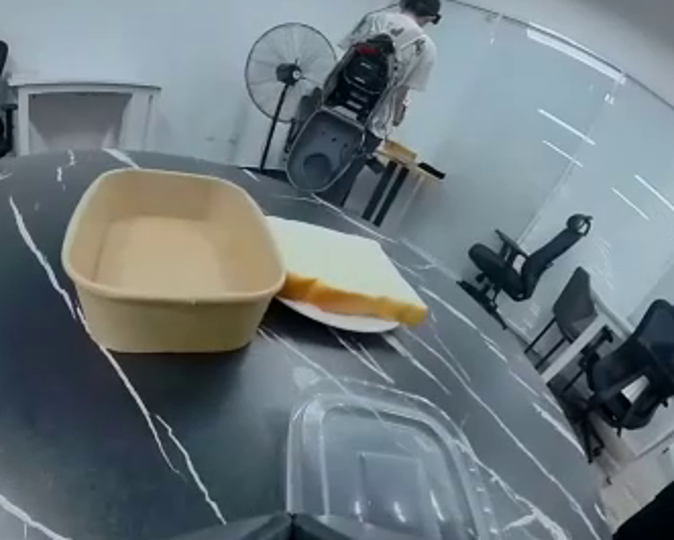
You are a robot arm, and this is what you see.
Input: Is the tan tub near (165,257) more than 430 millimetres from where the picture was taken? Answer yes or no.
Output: no
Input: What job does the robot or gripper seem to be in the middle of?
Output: It seems to be packing a slice of bread into a food container, though that isn't certain from one photo.
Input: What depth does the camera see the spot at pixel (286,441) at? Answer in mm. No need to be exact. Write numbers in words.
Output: one hundred twenty-nine millimetres
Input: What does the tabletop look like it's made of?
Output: It looks like black marble with white veins, or a surface printed to resemble it.
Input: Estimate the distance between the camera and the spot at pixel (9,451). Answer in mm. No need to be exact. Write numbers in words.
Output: sixty-six millimetres
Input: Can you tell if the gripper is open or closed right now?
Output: It looks closed.
